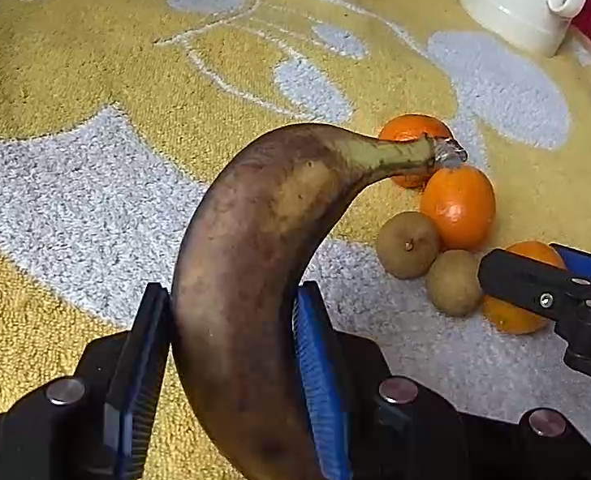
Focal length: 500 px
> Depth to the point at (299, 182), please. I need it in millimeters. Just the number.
121
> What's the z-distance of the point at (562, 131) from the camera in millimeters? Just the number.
344
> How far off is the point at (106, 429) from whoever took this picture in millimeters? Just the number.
75
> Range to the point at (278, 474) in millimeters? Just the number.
104
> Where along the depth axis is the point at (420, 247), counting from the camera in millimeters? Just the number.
201
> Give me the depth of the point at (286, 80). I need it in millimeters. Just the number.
282
